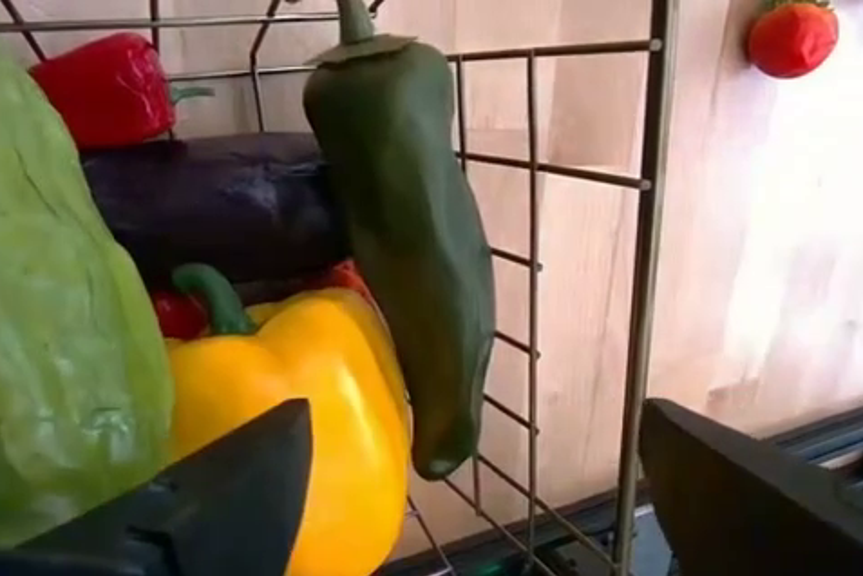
Would moving the gripper leftward in the image take it from the long dark green pepper @ 404,229 toward the purple eggplant @ 216,200?
1) no 2) yes
2
If objects in the photo were listed from top to bottom, which of the yellow bell pepper @ 353,435 or the long dark green pepper @ 404,229 would come earlier?
1) the long dark green pepper 2) the yellow bell pepper
1
Starting at the purple eggplant @ 216,200 and applying the offset to the long dark green pepper @ 404,229 twice, on which side of the long dark green pepper @ 404,229 do you land, right or left?
1) left 2) right
2
To nest the yellow bell pepper @ 353,435 onto the red pepper @ 107,89, which horizontal direction must the yellow bell pepper @ 353,435 move as the camera sees it: left or right?
1) left 2) right
1
Tapping the red pepper @ 107,89 on its right side as the camera sees it: will that move the red pepper @ 107,89 away from the yellow bell pepper @ 353,435?
1) yes 2) no
1
